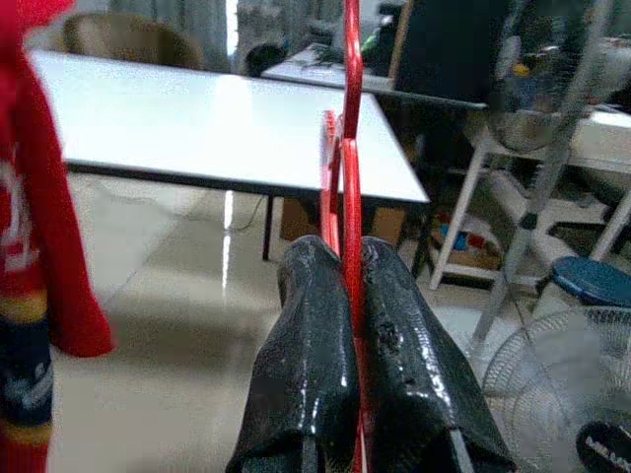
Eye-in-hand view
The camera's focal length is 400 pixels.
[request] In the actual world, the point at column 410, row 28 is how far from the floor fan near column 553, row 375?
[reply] 90.8 centimeters
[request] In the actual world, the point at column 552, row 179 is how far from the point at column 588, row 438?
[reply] 57.6 centimeters
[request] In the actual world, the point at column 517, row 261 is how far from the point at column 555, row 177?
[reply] 23.3 centimeters
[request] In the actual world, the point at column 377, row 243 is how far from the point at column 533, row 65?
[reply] 102.3 centimeters
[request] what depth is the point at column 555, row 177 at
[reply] 94.2 centimeters
